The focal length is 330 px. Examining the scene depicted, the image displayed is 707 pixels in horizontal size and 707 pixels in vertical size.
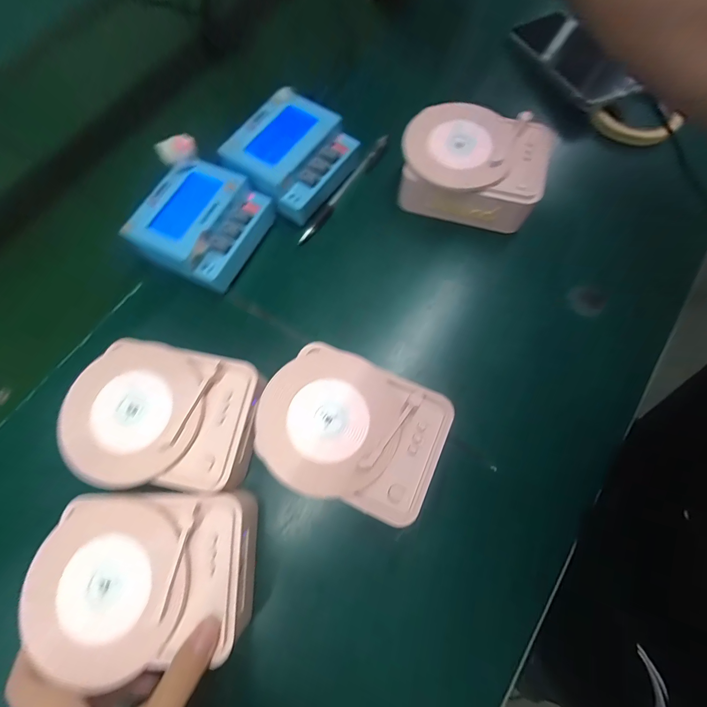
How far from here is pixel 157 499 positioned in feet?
0.732

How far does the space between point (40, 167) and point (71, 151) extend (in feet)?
0.161

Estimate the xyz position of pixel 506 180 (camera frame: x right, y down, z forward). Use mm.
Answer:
(136, -154, 307)

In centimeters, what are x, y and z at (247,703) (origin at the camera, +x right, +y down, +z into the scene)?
(-7.9, 25.8, 23.7)

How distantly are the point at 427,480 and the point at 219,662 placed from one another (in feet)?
0.561

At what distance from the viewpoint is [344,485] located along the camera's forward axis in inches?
8.88

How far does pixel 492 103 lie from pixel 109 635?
0.707 m

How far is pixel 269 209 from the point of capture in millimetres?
324

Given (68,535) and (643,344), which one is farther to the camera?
(643,344)

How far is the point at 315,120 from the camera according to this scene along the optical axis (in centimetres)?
33.3

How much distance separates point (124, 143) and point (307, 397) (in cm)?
52.3

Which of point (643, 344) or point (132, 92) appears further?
point (132, 92)

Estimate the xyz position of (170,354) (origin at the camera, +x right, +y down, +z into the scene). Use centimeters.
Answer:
(-14.2, 0.1, 25.2)

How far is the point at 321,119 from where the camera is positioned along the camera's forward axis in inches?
13.09

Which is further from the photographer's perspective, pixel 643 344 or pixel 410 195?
pixel 643 344

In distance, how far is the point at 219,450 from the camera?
235 mm

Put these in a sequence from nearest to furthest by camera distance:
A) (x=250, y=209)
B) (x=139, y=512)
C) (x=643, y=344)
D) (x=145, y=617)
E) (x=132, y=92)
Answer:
(x=145, y=617) → (x=139, y=512) → (x=250, y=209) → (x=643, y=344) → (x=132, y=92)

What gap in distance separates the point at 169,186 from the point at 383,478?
12.61 inches

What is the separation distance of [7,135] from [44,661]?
1.968 ft

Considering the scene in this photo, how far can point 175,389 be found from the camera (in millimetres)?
243

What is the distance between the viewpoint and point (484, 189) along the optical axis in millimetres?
307

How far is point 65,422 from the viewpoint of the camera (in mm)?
235

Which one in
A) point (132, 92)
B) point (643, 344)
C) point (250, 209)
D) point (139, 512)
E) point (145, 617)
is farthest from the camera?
point (132, 92)
